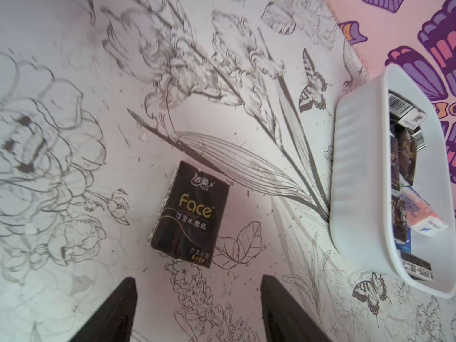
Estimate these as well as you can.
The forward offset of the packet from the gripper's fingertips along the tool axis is two inches.
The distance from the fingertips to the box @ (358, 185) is nine inches.
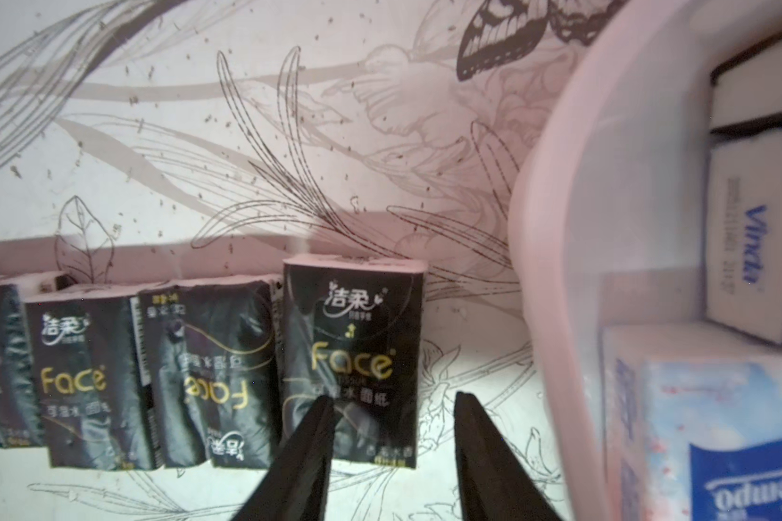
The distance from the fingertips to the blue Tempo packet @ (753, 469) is four inches.
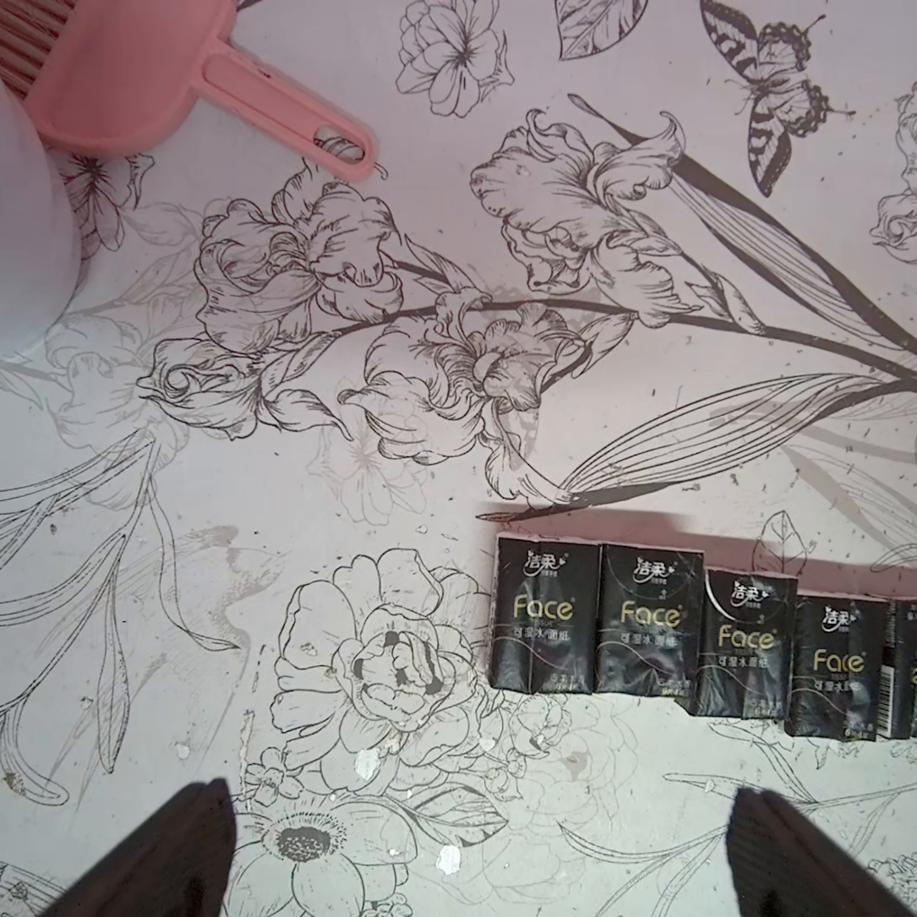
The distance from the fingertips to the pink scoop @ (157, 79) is twelve inches.
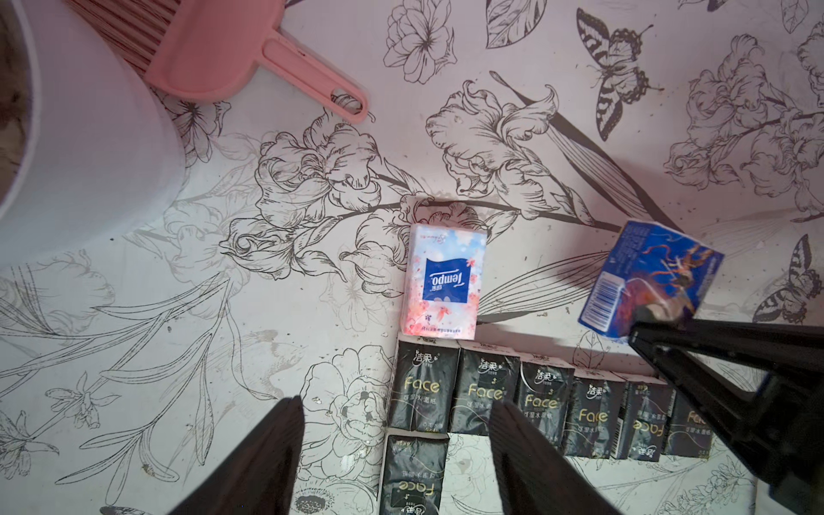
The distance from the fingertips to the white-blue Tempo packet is five inches.
